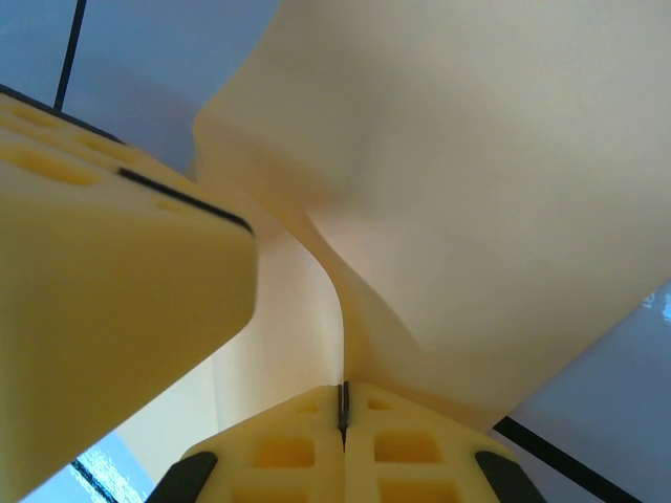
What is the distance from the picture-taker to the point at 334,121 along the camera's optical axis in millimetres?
91

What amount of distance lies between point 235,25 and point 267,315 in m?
0.071

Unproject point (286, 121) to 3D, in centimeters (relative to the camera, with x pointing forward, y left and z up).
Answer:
(9.6, 1.1, 3.1)

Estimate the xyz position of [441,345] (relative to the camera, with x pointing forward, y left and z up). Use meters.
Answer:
(0.086, -0.022, -0.019)

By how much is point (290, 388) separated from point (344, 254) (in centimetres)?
3.7

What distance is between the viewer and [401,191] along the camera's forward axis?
86 millimetres

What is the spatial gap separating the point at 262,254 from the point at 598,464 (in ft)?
0.268

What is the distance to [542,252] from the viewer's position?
0.251 feet

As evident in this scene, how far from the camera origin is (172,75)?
4.28 inches

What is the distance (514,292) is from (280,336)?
0.055 metres

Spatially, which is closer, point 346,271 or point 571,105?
point 571,105

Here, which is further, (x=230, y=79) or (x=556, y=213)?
(x=230, y=79)

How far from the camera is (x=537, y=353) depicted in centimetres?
7.9

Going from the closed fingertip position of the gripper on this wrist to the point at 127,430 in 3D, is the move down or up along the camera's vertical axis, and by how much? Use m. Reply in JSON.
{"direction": "down", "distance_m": 0.021}

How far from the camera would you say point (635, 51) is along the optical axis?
6.8 centimetres

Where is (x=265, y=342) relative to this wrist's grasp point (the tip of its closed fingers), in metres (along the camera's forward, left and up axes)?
(0.011, 0.020, 0.013)

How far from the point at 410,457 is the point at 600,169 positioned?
60 millimetres

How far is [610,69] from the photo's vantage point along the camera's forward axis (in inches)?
2.74

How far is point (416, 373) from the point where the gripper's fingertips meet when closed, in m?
0.018

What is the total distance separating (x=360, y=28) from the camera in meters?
0.087

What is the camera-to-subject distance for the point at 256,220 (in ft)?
0.334

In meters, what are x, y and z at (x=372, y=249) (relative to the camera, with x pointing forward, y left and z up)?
(0.090, -0.008, 0.001)

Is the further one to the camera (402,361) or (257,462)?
(402,361)

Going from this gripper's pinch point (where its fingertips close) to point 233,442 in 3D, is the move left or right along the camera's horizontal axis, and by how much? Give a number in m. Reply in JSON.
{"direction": "left", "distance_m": 0.018}
